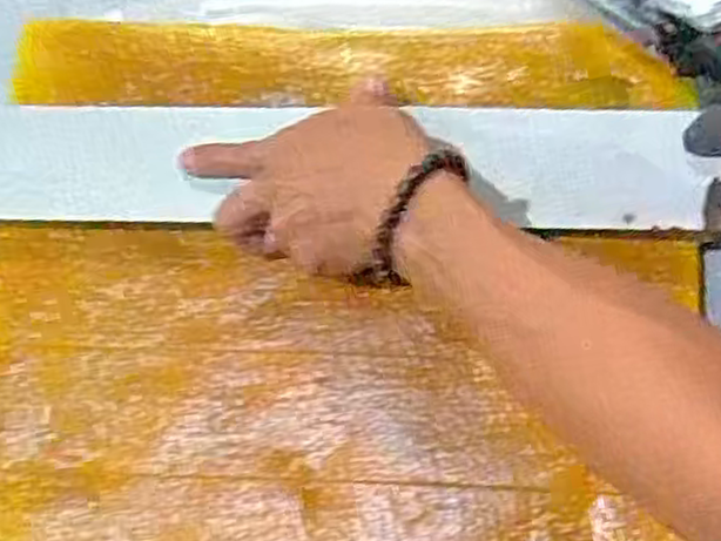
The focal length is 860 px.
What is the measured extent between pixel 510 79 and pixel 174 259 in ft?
0.760

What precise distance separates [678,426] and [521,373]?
0.215ft

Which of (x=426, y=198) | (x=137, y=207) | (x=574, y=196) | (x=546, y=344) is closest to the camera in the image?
(x=546, y=344)

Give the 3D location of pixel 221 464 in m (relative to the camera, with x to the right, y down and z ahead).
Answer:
(-0.078, 0.111, 0.500)

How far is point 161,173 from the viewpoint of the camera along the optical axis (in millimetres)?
533

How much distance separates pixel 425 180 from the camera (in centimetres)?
38.2

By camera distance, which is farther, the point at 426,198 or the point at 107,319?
the point at 107,319

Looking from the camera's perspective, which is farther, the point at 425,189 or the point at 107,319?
the point at 107,319

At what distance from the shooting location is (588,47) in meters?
0.526

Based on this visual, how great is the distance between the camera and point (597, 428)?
311 millimetres

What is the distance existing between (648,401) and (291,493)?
0.820 feet

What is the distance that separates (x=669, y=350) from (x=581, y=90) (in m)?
0.264

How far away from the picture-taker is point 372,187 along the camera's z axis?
0.406 meters

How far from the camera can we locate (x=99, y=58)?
577mm

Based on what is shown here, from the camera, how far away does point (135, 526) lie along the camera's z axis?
50.2cm

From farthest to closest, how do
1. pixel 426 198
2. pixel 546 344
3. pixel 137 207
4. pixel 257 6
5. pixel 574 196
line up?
pixel 257 6 > pixel 137 207 > pixel 574 196 > pixel 426 198 > pixel 546 344

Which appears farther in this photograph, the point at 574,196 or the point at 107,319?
the point at 107,319

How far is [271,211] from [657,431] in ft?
0.804

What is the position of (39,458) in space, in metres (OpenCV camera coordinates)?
(-0.183, 0.110, 0.521)

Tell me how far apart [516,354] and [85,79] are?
36.4 cm

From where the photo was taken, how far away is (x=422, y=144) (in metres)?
0.402

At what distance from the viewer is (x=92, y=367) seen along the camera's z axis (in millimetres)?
531

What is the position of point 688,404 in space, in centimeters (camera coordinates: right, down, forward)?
(11.6, 4.7, 28.9)
